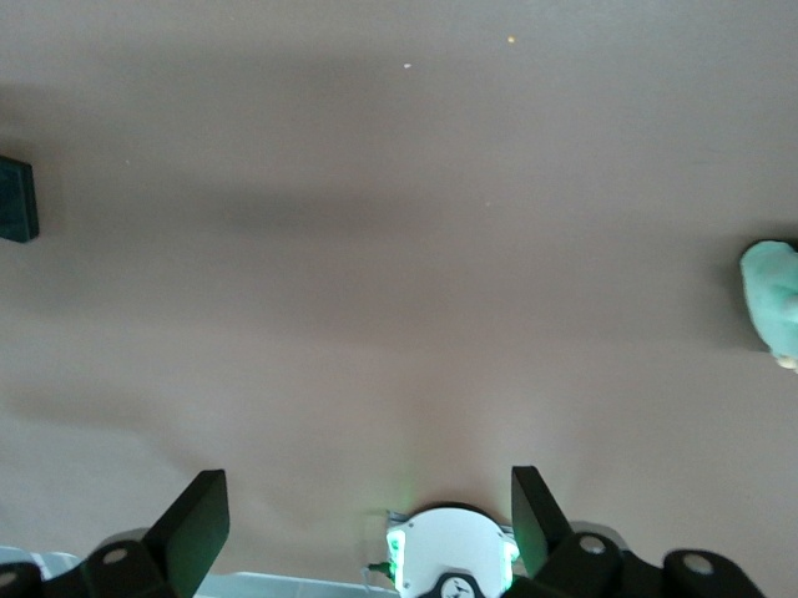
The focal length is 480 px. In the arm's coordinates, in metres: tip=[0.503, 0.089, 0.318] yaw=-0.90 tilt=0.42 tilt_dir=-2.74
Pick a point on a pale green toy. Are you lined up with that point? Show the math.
Pale green toy: at (773, 299)
Going straight down, the gripper lands at: (426, 192)
Error right in the image ≈ 0.294 m
Error up in the image ≈ -0.067 m
Image right, in the arm's axes = (cos(yaw), sin(yaw)) = (cos(-0.90), sin(-0.90)) = (0.622, -0.783)
Image up, in the arm's axes = (-sin(yaw), cos(yaw)) = (0.783, 0.622)
Move = error right × image right + error up × image up = 0.294 × (0.622, -0.783) + (-0.067) × (0.783, 0.622) = (0.130, -0.272) m
Goal = tip + move = (0.503, 0.089) + (0.130, -0.272) = (0.633, -0.183) m
Length of the move = √(0.130² + (-0.272)²) = 0.301 m
Lined up (within 0.02 m)? 0.301 ≥ 0.02, so no
